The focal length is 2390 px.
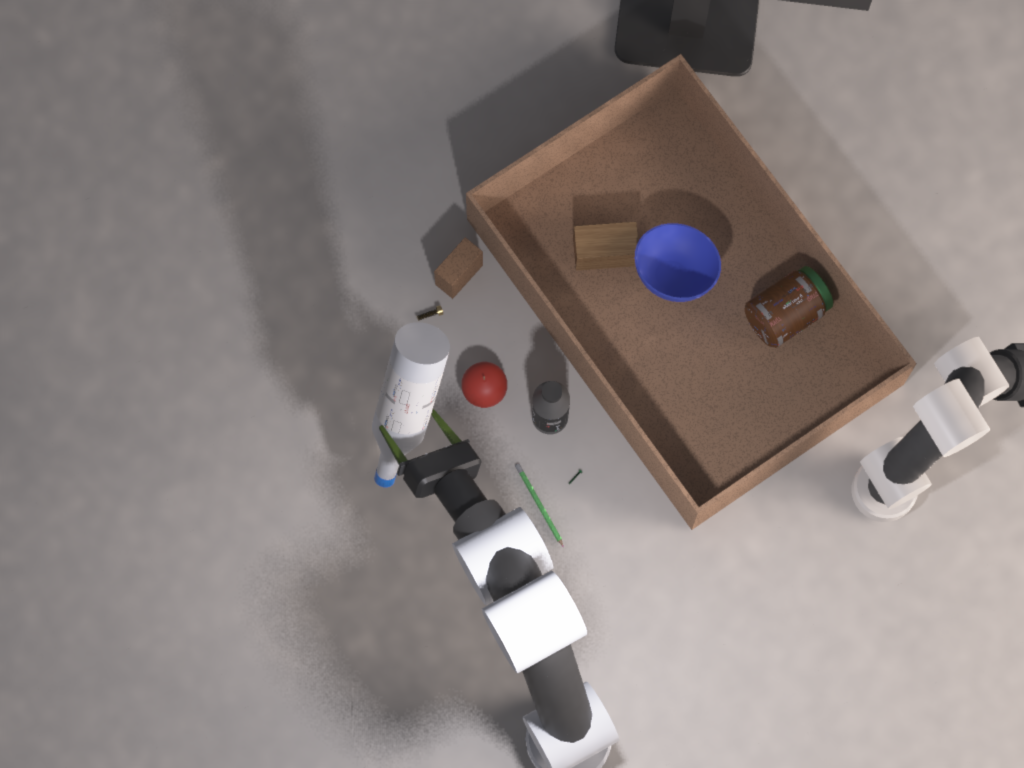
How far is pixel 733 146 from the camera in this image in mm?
3685

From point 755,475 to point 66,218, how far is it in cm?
114.3

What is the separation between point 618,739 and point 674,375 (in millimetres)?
595

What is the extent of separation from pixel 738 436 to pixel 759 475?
0.370 ft

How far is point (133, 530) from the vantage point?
3591 mm

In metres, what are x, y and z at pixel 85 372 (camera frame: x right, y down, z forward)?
(-0.653, -0.018, 3.656)

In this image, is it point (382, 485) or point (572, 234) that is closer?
point (382, 485)

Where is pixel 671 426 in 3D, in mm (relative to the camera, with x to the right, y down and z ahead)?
(243, 65, 3633)

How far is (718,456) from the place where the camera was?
3.621 meters

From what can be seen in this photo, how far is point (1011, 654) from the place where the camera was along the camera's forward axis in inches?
139.61

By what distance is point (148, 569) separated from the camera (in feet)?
11.729

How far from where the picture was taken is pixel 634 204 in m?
3.727

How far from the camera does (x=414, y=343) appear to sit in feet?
10.625

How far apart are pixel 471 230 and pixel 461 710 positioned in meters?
0.747

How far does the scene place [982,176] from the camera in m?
3.745

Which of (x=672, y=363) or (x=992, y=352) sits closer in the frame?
(x=992, y=352)
